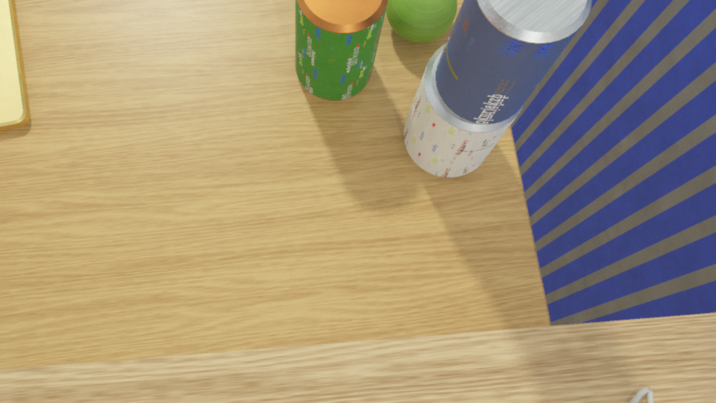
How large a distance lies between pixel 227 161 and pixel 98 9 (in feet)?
0.58

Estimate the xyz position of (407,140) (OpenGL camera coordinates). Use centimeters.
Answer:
(4.0, 5.0, -59.3)

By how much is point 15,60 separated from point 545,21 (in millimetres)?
430

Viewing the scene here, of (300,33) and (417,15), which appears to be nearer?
(300,33)

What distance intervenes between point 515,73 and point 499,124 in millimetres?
85

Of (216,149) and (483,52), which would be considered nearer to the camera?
(483,52)

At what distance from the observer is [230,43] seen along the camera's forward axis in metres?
0.62

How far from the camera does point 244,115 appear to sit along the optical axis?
1.981 feet

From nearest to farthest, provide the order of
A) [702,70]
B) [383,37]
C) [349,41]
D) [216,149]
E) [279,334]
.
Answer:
1. [349,41]
2. [279,334]
3. [216,149]
4. [383,37]
5. [702,70]

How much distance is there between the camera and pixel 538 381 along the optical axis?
1.844 feet

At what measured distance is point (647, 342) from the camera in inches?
22.76

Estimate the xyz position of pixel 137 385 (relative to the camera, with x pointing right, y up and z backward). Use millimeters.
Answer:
(-164, -137, -536)

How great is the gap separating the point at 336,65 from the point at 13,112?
261mm

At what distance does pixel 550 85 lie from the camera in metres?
1.17

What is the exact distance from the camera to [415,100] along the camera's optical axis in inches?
21.46

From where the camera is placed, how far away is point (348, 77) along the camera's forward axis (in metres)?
0.57

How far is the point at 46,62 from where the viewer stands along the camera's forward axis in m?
0.60
